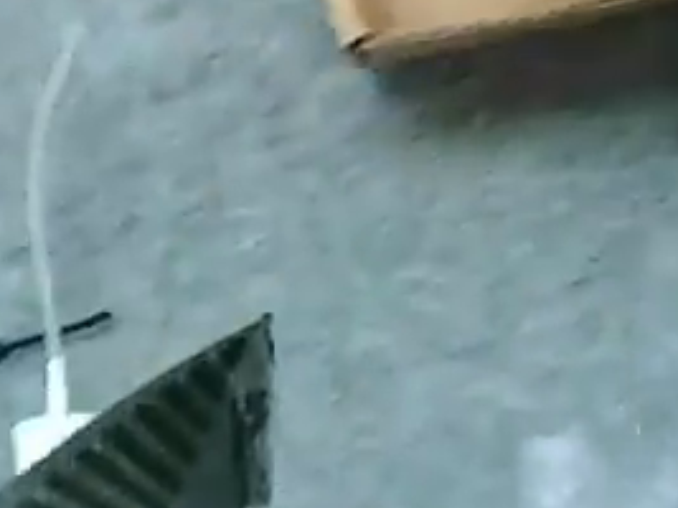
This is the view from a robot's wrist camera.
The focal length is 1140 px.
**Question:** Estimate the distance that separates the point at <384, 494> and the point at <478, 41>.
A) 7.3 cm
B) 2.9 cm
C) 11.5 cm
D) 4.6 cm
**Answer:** C

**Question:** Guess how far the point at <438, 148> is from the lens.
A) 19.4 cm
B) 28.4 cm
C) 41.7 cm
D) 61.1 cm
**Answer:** B

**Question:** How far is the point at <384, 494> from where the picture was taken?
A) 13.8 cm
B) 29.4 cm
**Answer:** B

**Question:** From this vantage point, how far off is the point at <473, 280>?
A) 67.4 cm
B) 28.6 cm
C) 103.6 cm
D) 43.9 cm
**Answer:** B

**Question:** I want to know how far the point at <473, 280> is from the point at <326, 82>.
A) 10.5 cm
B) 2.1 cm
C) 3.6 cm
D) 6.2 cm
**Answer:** D

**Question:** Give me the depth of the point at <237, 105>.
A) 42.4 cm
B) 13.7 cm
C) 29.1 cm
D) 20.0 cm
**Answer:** C

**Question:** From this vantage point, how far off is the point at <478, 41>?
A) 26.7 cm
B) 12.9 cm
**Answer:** A

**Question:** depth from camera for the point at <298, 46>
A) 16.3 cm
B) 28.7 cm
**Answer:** B

